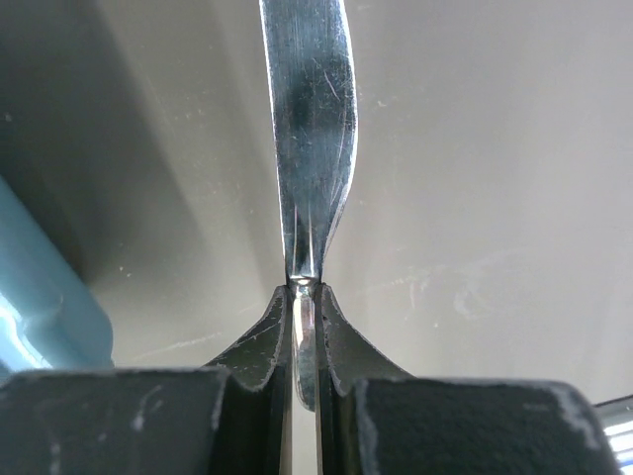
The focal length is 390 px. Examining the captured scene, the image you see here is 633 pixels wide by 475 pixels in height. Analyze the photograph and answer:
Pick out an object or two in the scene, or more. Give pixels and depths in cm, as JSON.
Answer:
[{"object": "blade", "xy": [308, 129], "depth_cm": 12.5}]

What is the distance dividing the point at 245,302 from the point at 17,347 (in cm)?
12.8

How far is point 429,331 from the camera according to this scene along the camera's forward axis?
25.5 centimetres

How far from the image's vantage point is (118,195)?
7.30 inches

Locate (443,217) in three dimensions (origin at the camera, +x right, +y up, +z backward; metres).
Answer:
(0.069, 0.013, -0.211)

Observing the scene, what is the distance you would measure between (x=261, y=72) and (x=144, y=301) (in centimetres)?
14.0

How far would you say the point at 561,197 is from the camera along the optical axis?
212mm

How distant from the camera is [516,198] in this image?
20.9 cm

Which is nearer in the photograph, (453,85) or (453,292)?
(453,85)

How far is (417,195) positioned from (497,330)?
12.4 cm

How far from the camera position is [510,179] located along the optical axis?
0.667 ft

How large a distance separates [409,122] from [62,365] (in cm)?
16.6

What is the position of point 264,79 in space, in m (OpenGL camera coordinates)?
(-0.022, 0.069, -0.167)

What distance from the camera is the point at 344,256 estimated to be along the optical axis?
0.218 metres

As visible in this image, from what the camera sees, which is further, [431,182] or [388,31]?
[431,182]

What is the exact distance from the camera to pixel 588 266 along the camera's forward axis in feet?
0.792

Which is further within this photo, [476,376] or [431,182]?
[476,376]

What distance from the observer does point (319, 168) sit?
13.1 cm
